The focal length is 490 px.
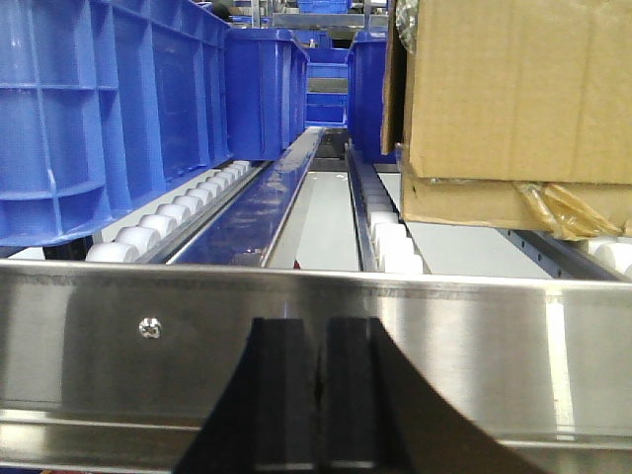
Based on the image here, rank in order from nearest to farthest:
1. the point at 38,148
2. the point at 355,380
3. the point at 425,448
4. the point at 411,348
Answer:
1. the point at 425,448
2. the point at 355,380
3. the point at 411,348
4. the point at 38,148

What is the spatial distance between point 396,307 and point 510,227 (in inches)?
7.53

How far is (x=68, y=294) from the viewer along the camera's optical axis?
0.201 m

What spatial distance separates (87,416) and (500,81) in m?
0.296

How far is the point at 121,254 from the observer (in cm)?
28.3

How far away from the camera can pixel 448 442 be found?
0.069 m

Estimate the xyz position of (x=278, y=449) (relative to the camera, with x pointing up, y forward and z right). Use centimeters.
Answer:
(-3.2, 7.0, -0.5)

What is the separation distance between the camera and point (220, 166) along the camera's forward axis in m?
0.689

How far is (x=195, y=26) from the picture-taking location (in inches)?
19.55

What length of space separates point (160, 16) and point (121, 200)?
16.3 cm

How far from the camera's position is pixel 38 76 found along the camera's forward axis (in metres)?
0.243

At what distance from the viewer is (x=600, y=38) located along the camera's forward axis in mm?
313

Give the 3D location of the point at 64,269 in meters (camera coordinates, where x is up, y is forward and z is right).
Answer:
(-0.020, 0.202, -0.103)

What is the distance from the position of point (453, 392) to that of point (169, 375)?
119mm

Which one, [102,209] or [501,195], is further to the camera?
[501,195]

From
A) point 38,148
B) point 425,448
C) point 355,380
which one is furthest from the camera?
point 38,148

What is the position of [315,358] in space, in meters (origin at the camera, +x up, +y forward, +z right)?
(-0.026, 0.093, 0.000)

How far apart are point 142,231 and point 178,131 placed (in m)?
0.143

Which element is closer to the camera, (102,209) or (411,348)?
(411,348)

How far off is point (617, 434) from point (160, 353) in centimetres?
19.9

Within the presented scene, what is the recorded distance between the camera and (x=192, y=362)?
19.8cm

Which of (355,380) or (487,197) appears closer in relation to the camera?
(355,380)

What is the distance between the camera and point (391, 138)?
416mm
